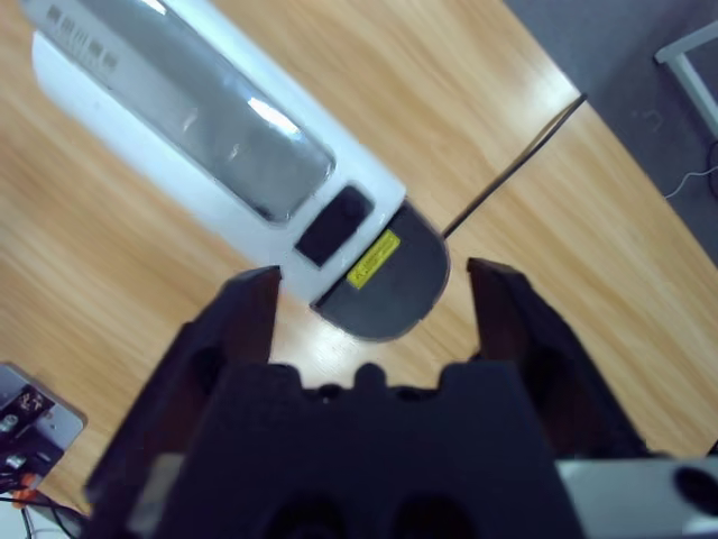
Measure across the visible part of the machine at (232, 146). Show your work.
Actual size ≈ 9.1 cm
Edge pixels: (185, 204), (289, 77)
Size in the image = sqrt((289 - 185)^2 + (204 - 77)^2) = 164 px
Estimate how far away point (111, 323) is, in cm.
36.2
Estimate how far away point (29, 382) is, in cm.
34.8
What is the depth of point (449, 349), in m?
0.435
